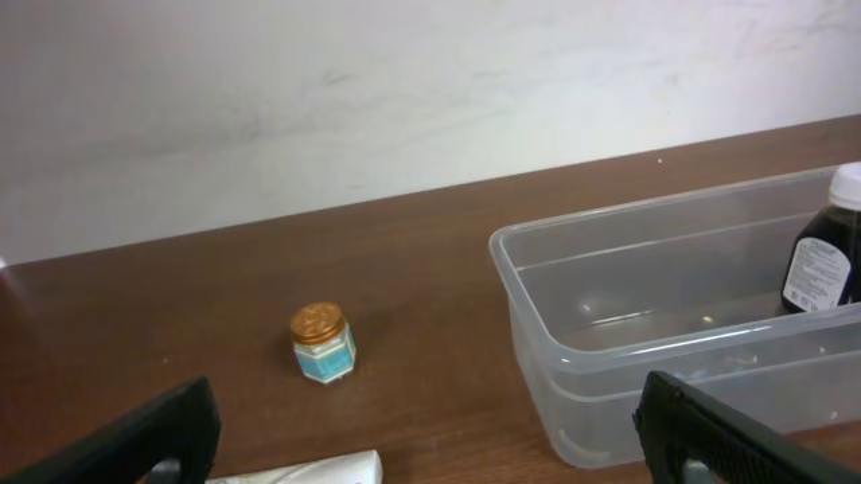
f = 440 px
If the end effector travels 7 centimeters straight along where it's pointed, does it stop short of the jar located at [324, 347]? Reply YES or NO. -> YES
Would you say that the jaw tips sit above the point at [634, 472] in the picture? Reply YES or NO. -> YES
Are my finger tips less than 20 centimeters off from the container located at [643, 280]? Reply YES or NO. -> NO
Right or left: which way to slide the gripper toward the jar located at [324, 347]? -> left
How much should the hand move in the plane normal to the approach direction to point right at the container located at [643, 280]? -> right by 16.2 centimeters, down by 10.0 centimeters
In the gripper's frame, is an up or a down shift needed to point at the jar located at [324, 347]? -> down
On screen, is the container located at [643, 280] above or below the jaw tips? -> above
